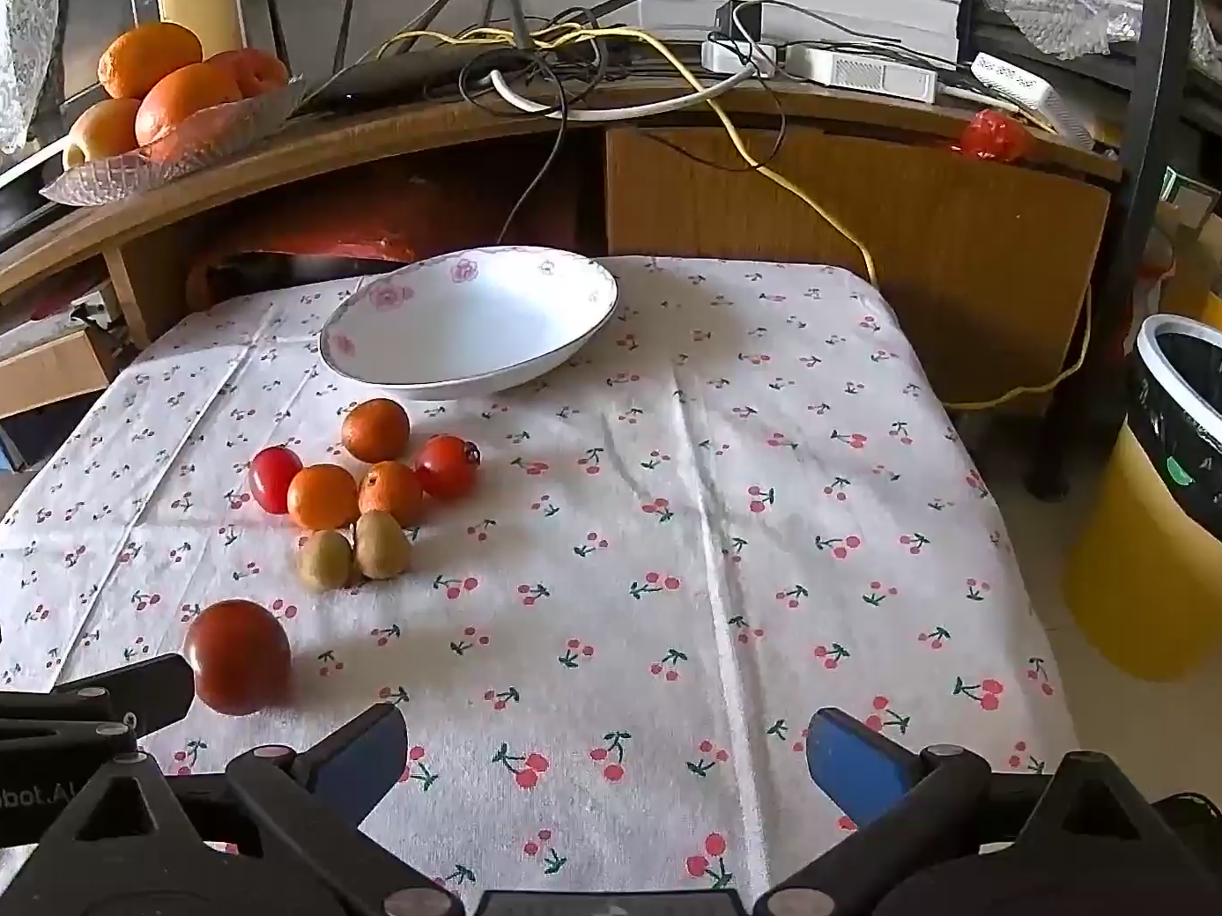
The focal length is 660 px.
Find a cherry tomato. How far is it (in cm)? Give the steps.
Pixel: (446, 464)
Endpoints: (436, 497), (454, 437)
Size in the image = sqrt((454 - 436)^2 + (497 - 437)^2) = 63 px
Real size ≈ 2.8 cm
Distance from the camera = focal length * real size / size in the image = 660 * 2.8 / 63 = 29.3 cm
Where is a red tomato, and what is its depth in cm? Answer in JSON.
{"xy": [275, 464], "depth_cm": 28.0}
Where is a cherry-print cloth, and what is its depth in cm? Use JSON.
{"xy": [735, 520], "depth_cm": 27.3}
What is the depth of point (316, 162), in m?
0.353
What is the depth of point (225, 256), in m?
0.445
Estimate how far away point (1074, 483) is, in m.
0.632
